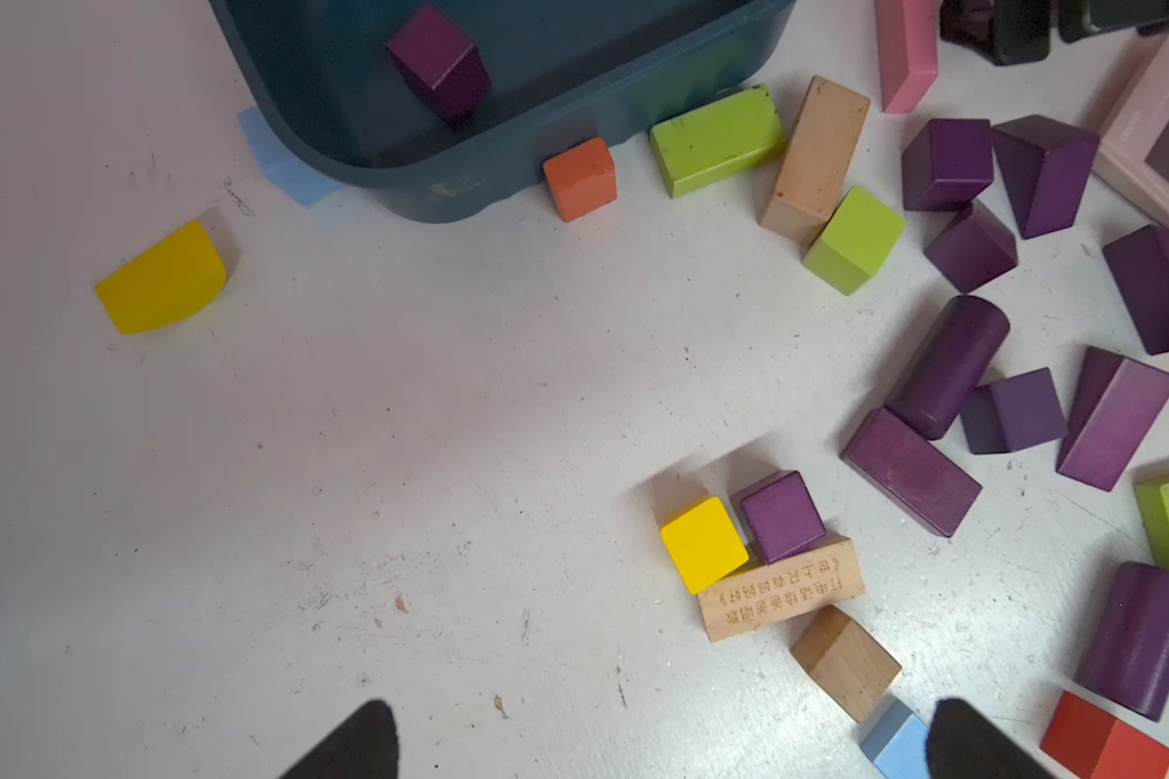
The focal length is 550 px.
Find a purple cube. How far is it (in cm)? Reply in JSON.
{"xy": [438, 59], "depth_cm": 23.9}
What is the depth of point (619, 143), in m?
0.264
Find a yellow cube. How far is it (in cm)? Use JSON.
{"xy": [705, 546], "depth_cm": 23.0}
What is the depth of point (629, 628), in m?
0.256
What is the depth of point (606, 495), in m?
0.260
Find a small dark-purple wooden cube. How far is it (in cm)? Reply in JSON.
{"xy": [945, 161], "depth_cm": 24.8}
